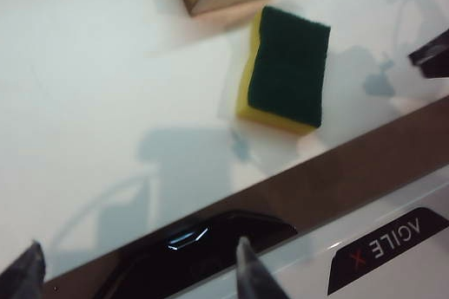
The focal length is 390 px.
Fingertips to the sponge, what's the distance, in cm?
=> 27.6 centimetres
